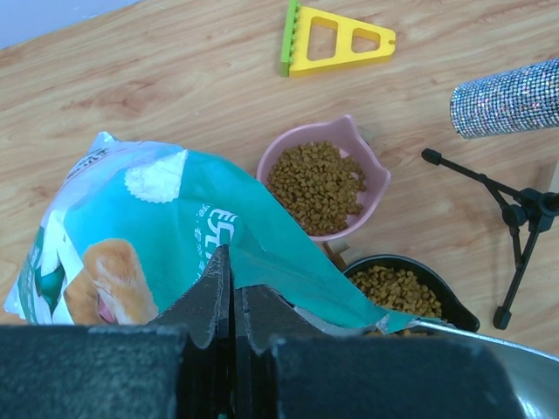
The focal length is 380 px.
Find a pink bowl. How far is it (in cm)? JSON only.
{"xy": [338, 131], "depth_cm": 39.9}
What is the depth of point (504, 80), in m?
0.225
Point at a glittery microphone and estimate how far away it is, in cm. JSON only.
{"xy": [538, 96], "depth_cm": 20.7}
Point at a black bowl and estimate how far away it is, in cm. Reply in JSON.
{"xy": [456, 313], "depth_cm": 34.3}
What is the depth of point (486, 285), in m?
0.392
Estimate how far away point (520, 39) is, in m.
0.453
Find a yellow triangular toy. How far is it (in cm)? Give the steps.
Position in the image: (345, 25)
Edges: (284, 37), (392, 53)
Span in the image = √((392 - 284)² + (53 - 37)²) = 109 px
Physical span ≈ 13.2 cm
Distance from the camera = focal length · physical span / span in the image = 380 · 13.2 / 109 = 46.0 cm
